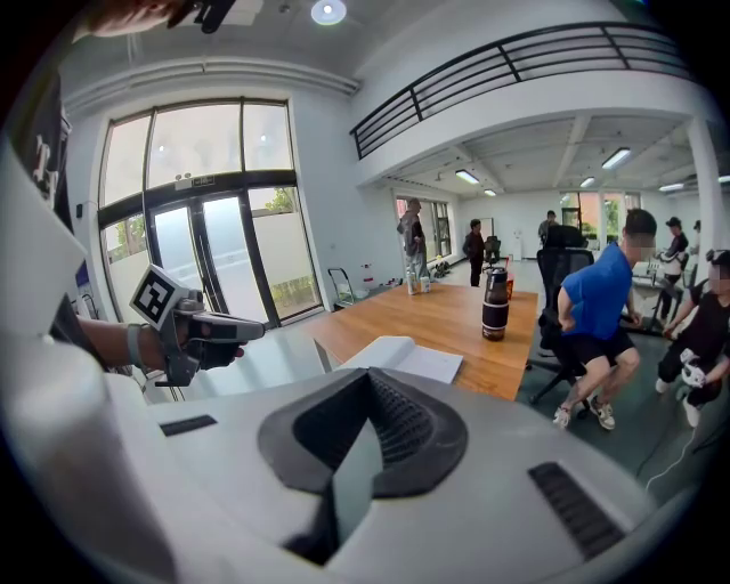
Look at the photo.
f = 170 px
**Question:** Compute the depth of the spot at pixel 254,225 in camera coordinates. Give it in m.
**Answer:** 2.53 m

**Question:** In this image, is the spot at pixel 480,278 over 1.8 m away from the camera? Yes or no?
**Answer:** yes

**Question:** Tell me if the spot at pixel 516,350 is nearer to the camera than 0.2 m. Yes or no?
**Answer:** no

